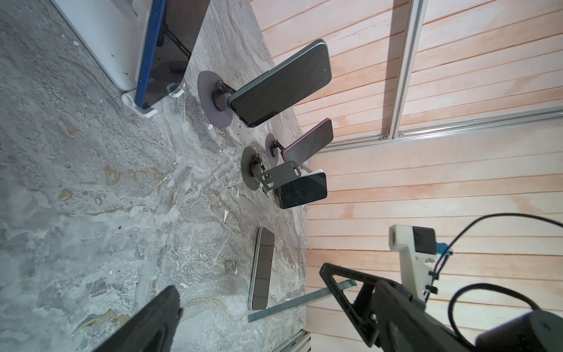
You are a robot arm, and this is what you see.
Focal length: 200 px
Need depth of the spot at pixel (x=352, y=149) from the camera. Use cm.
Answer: ~94.7 cm
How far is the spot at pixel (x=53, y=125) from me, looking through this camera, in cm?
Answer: ~14.4 cm
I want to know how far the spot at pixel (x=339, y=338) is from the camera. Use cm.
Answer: ~69.7 cm
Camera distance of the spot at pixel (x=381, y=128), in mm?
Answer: ~875 mm
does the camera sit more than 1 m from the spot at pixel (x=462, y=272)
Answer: nope
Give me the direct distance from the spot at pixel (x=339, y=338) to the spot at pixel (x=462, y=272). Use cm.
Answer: ~45.9 cm
